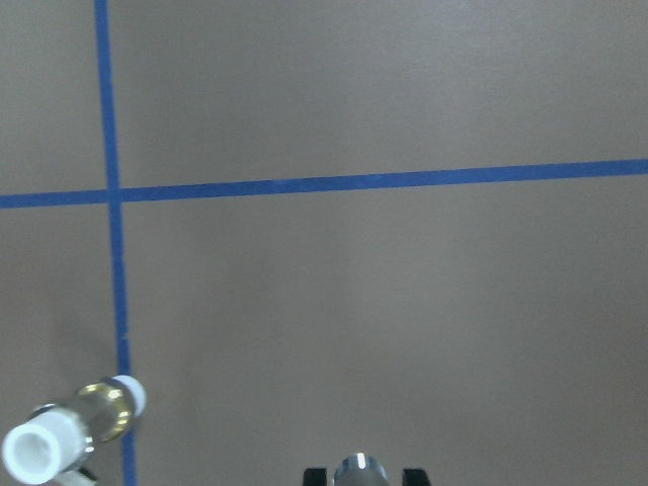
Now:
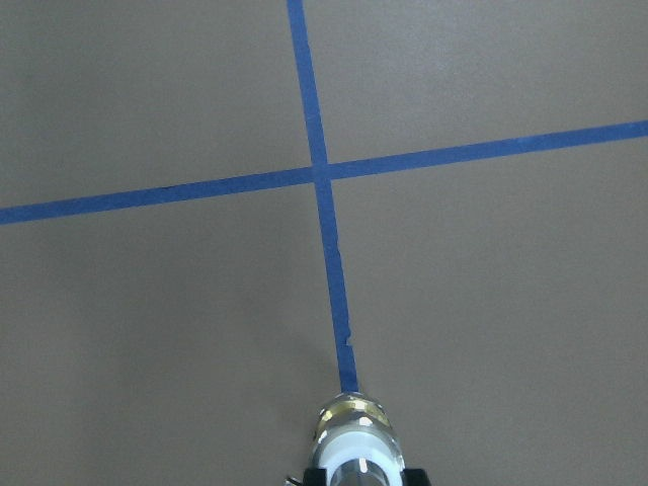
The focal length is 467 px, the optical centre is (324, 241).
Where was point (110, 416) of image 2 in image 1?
out of view
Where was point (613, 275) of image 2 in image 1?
[342, 304]
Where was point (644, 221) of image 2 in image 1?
[375, 259]
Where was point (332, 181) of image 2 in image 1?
[123, 203]
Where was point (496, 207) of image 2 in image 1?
[252, 236]
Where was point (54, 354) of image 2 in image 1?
out of view
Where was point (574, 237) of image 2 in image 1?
[314, 268]
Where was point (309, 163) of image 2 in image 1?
[104, 187]
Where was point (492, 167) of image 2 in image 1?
[252, 202]
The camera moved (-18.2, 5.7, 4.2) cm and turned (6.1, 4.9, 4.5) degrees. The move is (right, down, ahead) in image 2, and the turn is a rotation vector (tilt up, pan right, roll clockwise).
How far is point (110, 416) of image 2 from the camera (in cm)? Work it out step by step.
Match in image 1: out of view, so can't triangulate
Depth ≈ 27.8 cm
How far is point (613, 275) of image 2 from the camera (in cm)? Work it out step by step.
Match in image 1: (342, 304)
Lens distortion: small
With the camera's turn undone = (342, 304) rotated by (-6.1, -4.9, -4.5) degrees = (309, 355)
Parallax in x = 309 - 613 = -304 px
Pixels from centre = 309 - 324 = -15 px
Depth = (focal length × move right - pixels from centre × move ahead) / parallax = (467 × (-18.2) - (-15) × 4.2) / (-304) = (-8499.4 - (-63)) / (-304) = -8436.4 / (-304) = 27.8 cm
